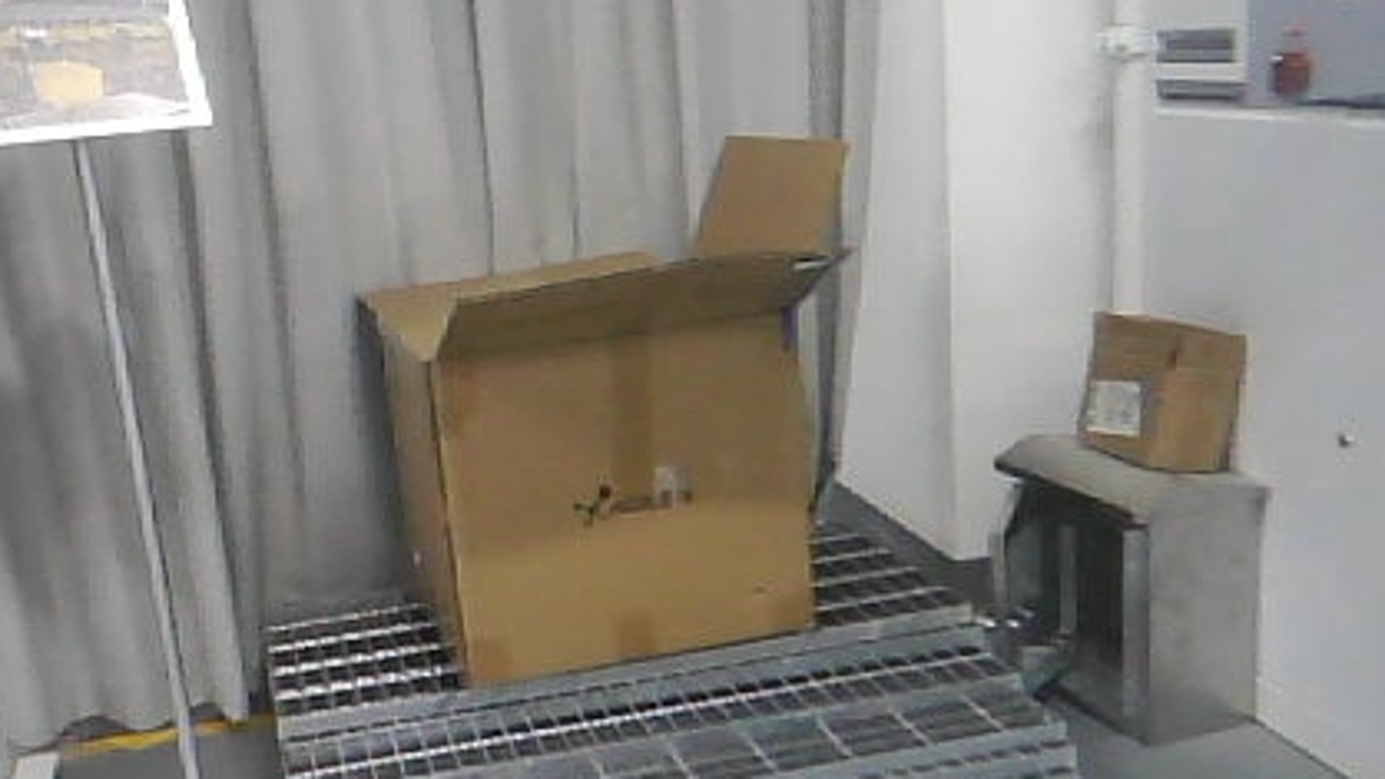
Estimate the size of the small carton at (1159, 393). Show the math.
Real size ≈ 21.4 cm
Endpoints: (1089, 382), (1236, 407)
Size in the image = √((1236 - 1089)² + (407 - 382)²) = 149 px
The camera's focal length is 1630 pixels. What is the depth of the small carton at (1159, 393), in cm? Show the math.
Depth = focal length · real size / size in the image = 1630 · 21.4 / 149 = 234.1 cm
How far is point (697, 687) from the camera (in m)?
2.21
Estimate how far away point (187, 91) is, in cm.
197.4
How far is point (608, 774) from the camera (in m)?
2.06
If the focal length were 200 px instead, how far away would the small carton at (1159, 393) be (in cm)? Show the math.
Depth = focal length · real size / size in the image = 200 · 21.4 / 149 = 28.7 cm
